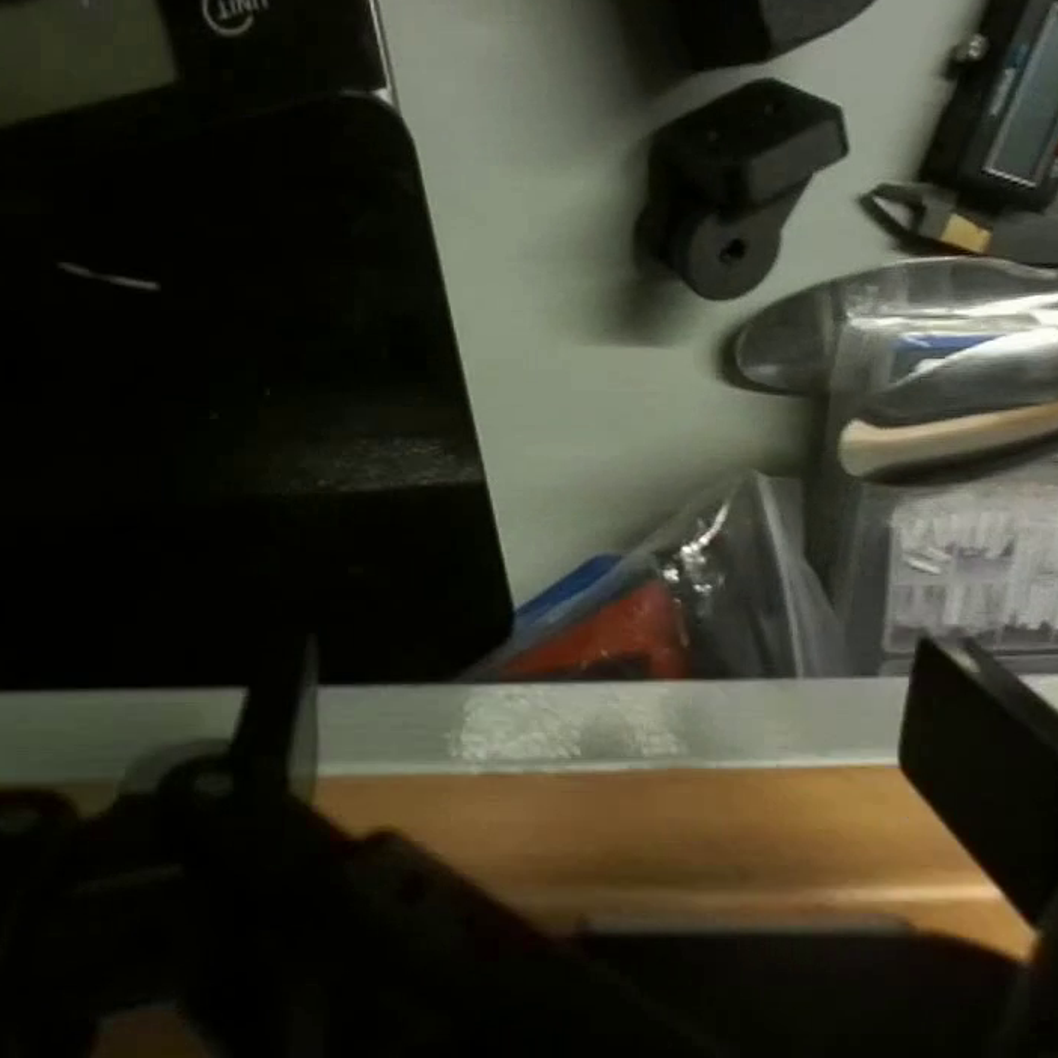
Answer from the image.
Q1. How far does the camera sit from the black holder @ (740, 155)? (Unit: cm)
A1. Around 24.7 cm.

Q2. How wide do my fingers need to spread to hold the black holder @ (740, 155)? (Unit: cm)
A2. Around 3.7 cm.

